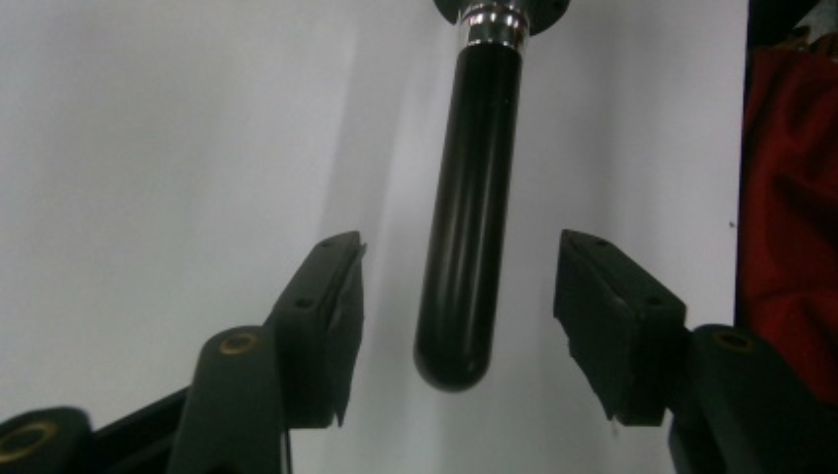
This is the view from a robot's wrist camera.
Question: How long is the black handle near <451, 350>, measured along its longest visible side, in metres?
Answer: Approximately 0.080 metres.

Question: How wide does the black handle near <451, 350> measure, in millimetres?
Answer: Approximately 15 millimetres.

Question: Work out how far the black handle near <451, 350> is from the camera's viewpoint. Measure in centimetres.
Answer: Approximately 8.6 centimetres.

